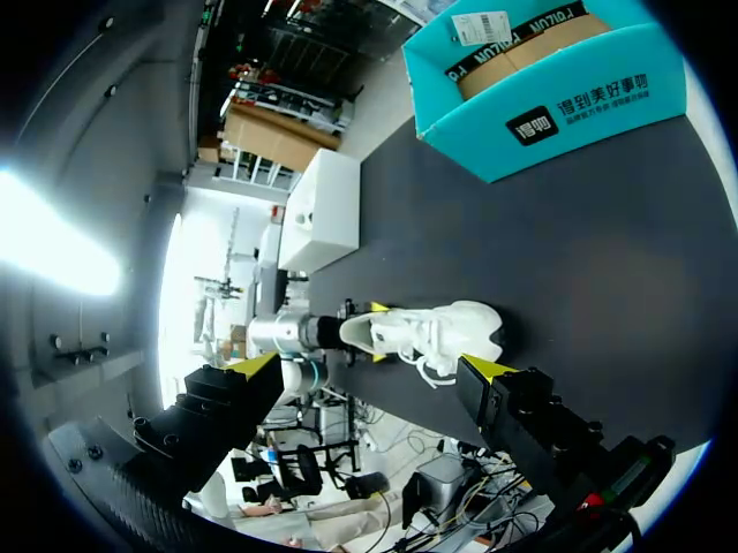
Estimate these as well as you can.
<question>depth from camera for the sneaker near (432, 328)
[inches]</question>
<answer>Approximately 12.2 in.</answer>
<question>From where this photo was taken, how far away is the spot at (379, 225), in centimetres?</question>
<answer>It's roughly 59.8 cm from the lens.</answer>
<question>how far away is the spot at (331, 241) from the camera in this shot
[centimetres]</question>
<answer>Looks like 62.6 cm.</answer>
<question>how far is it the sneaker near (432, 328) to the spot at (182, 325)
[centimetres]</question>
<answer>Roughly 494.2 cm in a straight line.</answer>
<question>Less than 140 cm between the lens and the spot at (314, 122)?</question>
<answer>No</answer>
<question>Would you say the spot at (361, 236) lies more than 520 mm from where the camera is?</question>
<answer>Yes</answer>
